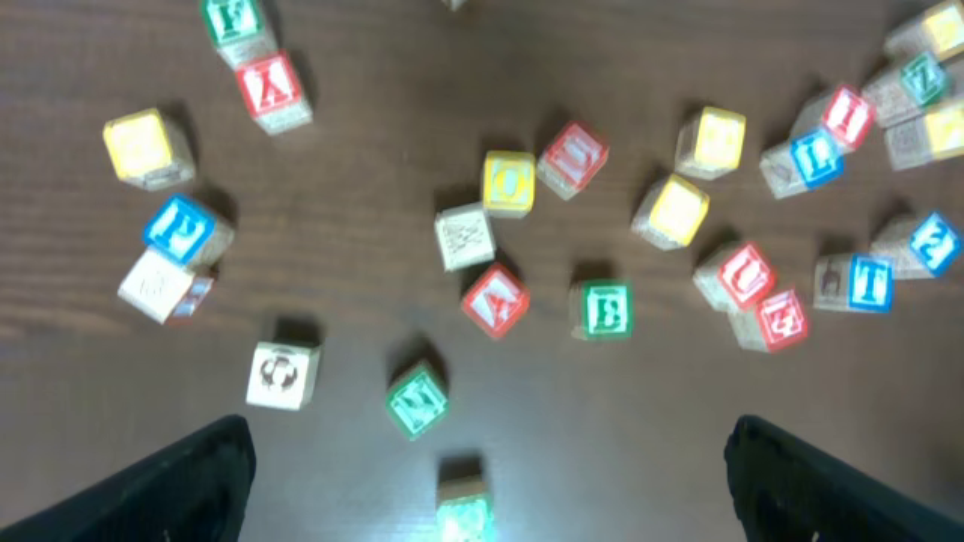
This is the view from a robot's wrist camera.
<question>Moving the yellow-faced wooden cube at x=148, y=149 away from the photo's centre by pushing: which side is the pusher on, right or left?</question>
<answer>right</answer>
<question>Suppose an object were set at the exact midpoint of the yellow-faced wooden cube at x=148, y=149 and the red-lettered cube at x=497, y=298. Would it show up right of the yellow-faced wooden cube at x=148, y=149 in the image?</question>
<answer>yes</answer>
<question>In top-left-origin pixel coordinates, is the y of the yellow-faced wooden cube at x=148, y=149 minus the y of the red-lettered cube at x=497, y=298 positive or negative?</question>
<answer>negative</answer>
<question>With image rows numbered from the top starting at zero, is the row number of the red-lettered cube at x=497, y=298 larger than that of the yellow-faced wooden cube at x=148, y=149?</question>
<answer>yes</answer>
